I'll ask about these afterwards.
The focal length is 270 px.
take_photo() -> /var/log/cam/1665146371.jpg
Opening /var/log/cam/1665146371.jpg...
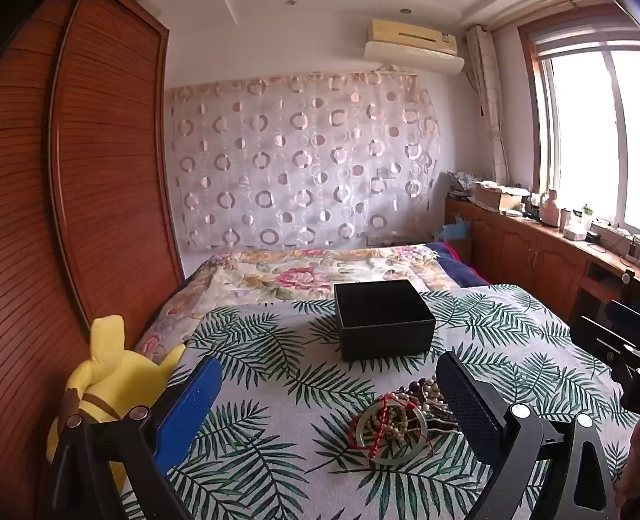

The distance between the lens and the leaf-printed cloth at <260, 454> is 0.21m.
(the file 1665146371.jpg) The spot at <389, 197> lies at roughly 2.19m from the camera.
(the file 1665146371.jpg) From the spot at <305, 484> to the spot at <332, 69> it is 2.43m.
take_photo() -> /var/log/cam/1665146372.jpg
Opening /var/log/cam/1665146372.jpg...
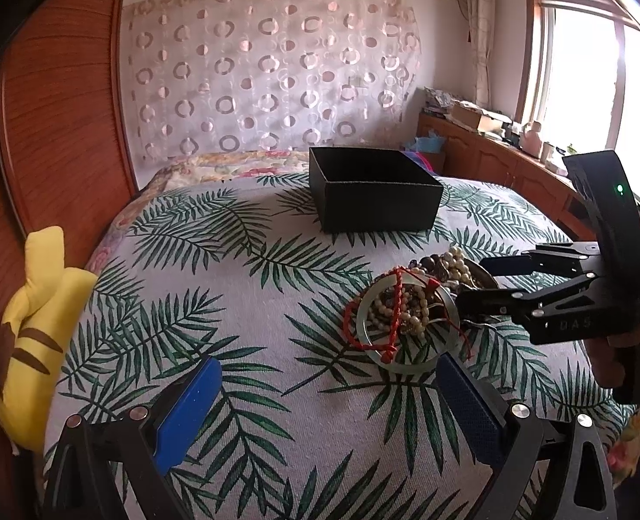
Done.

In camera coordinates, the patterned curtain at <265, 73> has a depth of 1.60m.
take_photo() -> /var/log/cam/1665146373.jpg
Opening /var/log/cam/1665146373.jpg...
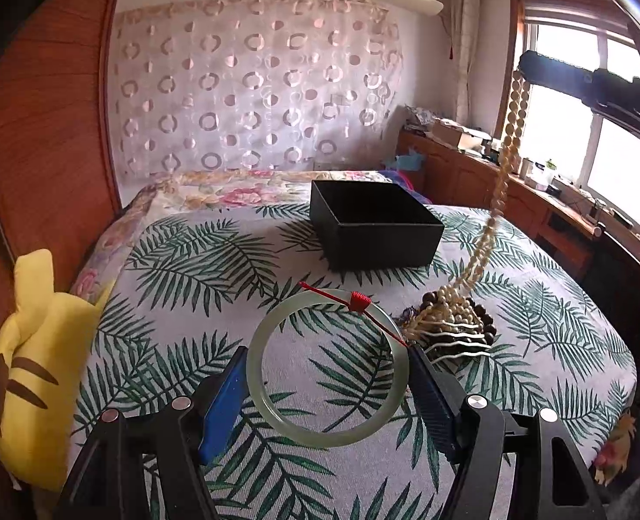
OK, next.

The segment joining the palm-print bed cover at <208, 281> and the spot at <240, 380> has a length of 0.18m.
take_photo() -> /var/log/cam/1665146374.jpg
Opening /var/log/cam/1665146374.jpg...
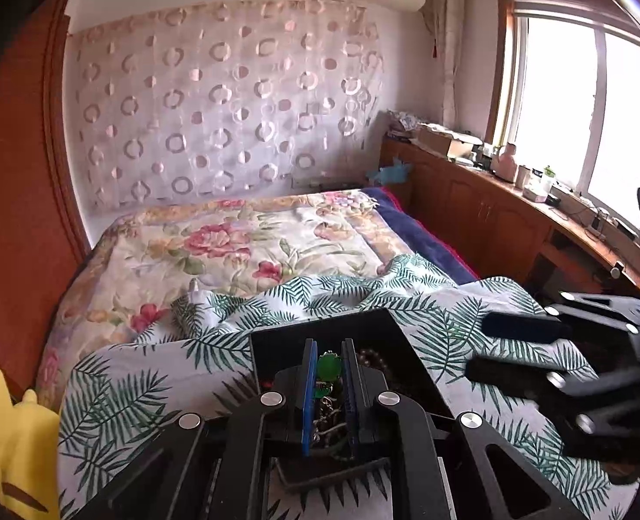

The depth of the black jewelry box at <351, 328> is 0.23m.
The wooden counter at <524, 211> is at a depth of 1.02m.
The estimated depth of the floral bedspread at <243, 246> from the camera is 0.95m.
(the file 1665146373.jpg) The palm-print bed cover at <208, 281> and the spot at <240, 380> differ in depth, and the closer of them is the spot at <240, 380>.
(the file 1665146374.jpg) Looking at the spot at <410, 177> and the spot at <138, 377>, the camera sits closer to the spot at <138, 377>.
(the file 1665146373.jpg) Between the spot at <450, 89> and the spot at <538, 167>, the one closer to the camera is the spot at <538, 167>.
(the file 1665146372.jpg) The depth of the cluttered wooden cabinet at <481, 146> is 1.41m.
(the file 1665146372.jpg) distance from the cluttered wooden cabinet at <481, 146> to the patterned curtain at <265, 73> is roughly 1.60m
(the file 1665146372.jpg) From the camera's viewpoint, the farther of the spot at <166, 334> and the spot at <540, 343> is the spot at <166, 334>.
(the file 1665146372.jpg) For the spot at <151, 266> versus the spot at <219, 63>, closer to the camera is the spot at <151, 266>.
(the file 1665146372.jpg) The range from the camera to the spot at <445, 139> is 1.74m.
